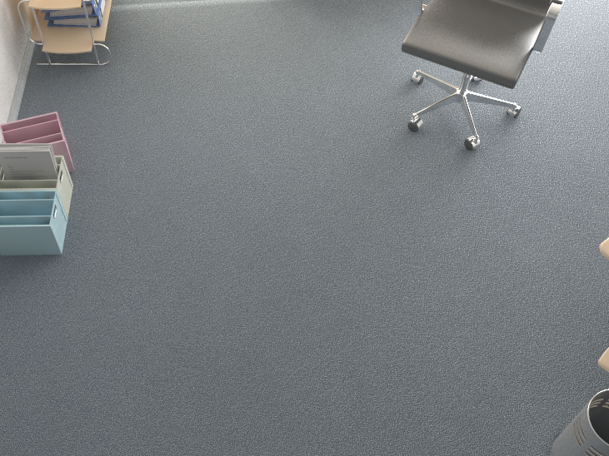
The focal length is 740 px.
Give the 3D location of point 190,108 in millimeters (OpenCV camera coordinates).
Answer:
(-545, -569, 3540)

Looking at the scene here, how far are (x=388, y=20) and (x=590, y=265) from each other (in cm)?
172

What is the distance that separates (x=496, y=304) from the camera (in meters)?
2.95

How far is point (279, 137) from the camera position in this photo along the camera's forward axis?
345 centimetres

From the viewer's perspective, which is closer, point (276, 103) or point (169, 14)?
point (276, 103)

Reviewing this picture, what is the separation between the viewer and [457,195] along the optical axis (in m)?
3.28

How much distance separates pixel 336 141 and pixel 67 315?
144 centimetres

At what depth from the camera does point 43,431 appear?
2.56m

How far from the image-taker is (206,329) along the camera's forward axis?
111 inches

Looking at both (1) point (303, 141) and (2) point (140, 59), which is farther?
(2) point (140, 59)

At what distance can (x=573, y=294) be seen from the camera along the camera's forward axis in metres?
2.99

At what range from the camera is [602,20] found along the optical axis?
13.3 feet

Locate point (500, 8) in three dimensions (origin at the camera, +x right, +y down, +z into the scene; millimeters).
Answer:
(851, -954, 3281)

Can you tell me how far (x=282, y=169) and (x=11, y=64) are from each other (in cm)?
138

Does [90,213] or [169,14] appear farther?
[169,14]

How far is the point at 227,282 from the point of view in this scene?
2.96 meters

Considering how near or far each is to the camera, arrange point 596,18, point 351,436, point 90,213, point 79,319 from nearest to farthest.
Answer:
point 351,436, point 79,319, point 90,213, point 596,18

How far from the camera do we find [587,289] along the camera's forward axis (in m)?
3.01

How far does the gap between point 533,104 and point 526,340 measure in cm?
133

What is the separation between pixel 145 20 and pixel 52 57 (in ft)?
1.73

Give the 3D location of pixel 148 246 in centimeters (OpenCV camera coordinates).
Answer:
(-65, 8, 305)

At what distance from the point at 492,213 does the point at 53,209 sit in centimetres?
184

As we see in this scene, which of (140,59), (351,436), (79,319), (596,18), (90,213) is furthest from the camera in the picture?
(596,18)
